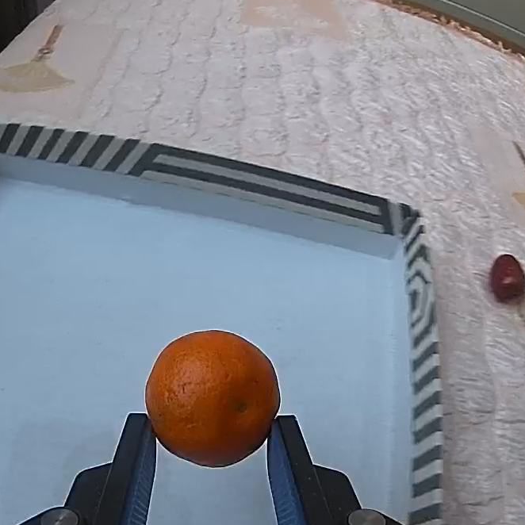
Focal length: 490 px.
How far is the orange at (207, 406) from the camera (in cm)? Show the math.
True size ≈ 3.2 cm
Opposite edges: (185, 458), (238, 335)
Apparent size = √((238 − 185)² + (458 − 335)²) = 134 px
Depth = focal length × true size ÷ apparent size = 490 × 3.2 ÷ 134 = 11.7 cm
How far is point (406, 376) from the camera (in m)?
0.18
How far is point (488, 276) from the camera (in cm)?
23.9
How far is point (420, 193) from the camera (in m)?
0.27
